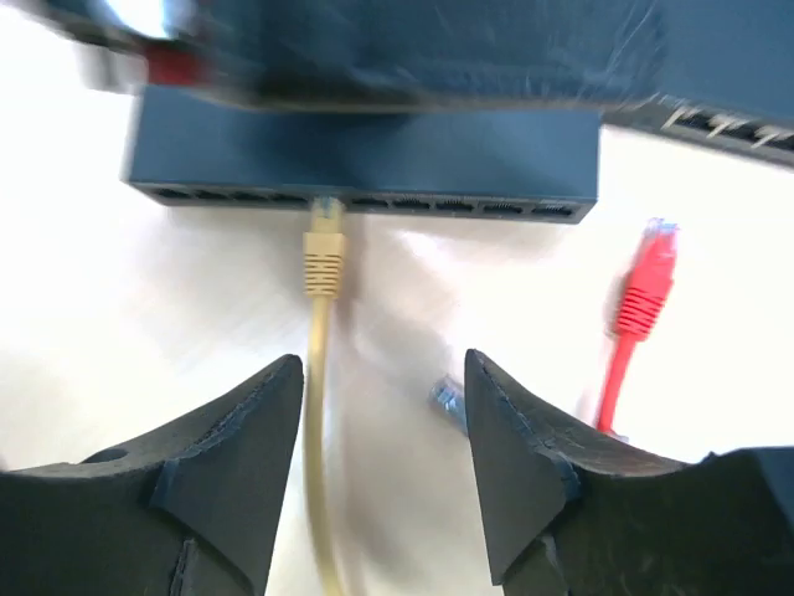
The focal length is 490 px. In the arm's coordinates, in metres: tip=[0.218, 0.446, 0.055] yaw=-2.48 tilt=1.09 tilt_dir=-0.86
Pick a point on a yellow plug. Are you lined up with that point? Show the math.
Yellow plug: pixel (324, 255)
Spot straight below the gripper: (392, 371)
Offset right in the image ≈ -0.020 m
Offset up in the image ≈ 0.038 m
Image right, in the arm's axes = (cos(yaw), sin(yaw)) = (cos(-2.48), sin(-2.48)) = (-0.789, -0.614)
Image up, in the arm's axes = (-sin(yaw), cos(yaw)) = (0.614, -0.789)
Move = offset right × image right + offset up × image up = -0.020 × (-0.789, -0.614) + 0.038 × (0.614, -0.789) = (0.039, -0.018) m
Target = tip + move = (0.218, 0.446) + (0.039, -0.018) = (0.257, 0.428) m
Distance to move = √(0.039² + (-0.018)²) = 0.043 m
Lined up (within 0.02 m)? 0.043 ≥ 0.02, so no
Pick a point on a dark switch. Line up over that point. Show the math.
Dark switch: pixel (360, 159)
Spot straight below the gripper: (392, 371)
Offset right in the image ≈ -0.006 m
Offset up in the image ≈ 0.068 m
Image right, in the arm's axes = (cos(yaw), sin(yaw)) = (cos(-2.48), sin(-2.48)) = (-0.789, -0.614)
Image up, in the arm's axes = (-sin(yaw), cos(yaw)) = (0.614, -0.789)
Move = offset right × image right + offset up × image up = -0.006 × (-0.789, -0.614) + 0.068 × (0.614, -0.789) = (0.046, -0.050) m
Target = tip + move = (0.218, 0.446) + (0.046, -0.050) = (0.264, 0.396) m
Distance to move = √(0.046² + (-0.050)²) = 0.068 m
Lined up to begin with (within 0.02 m)? 0.068 ≥ 0.02, so no
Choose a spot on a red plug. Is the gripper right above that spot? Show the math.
Red plug: pixel (645, 288)
Spot straight below the gripper: (392, 371)
Offset right in the image ≈ 0.085 m
Offset up in the image ≈ 0.024 m
Image right, in the arm's axes = (cos(yaw), sin(yaw)) = (cos(-2.48), sin(-2.48)) = (-0.789, -0.614)
Image up, in the arm's axes = (-sin(yaw), cos(yaw)) = (0.614, -0.789)
Move = offset right × image right + offset up × image up = 0.085 × (-0.789, -0.614) + 0.024 × (0.614, -0.789) = (-0.052, -0.071) m
Target = tip + move = (0.218, 0.446) + (-0.052, -0.071) = (0.166, 0.375) m
Distance to move = √((-0.052)² + (-0.071)²) = 0.088 m
Lined up (within 0.02 m)? 0.088 ≥ 0.02, so no
